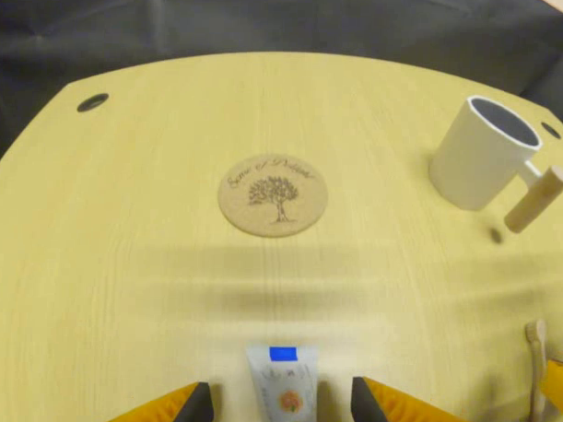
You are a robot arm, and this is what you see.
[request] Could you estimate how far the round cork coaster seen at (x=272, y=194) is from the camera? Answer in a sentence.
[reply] I'd estimate 24.3 cm.
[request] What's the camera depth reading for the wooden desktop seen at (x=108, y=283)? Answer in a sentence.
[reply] The wooden desktop seen at (x=108, y=283) sits about 18.7 cm away.
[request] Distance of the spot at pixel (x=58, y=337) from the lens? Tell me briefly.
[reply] Maybe 15.5 cm.
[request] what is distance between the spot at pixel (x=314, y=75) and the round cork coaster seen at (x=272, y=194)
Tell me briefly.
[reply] About 30.1 cm apart.
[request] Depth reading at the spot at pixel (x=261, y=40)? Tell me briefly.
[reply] 59.9 cm or so.
